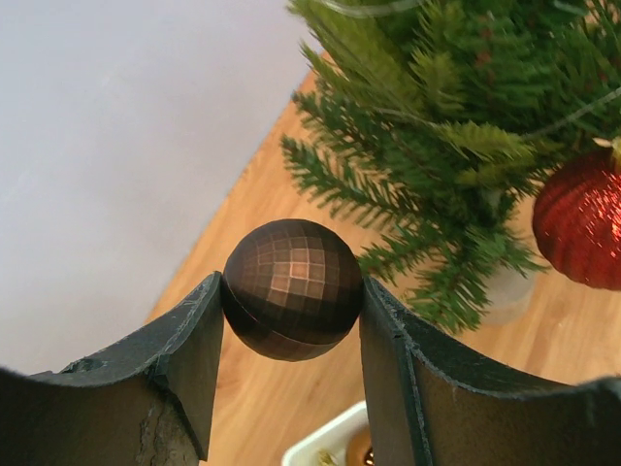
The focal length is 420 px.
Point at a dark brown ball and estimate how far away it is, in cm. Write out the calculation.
Pixel: (294, 283)
Opposite edges: (242, 339), (341, 240)
Span in the image = √((341 − 242)² + (339 − 240)²) = 140 px
Actual span ≈ 4.5 cm
Depth = focal length × actual span / span in the image = 420 × 4.5 / 140 = 13.5 cm
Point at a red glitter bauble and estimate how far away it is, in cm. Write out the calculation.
Pixel: (617, 217)
Opposite edges: (617, 168), (617, 289)
Span in the image = 289 − 168 = 121 px
Actual span ≈ 4.5 cm
Depth = focal length × actual span / span in the image = 420 × 4.5 / 121 = 15.6 cm
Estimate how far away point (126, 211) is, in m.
0.50
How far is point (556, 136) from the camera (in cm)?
17.5
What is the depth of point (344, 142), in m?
0.27
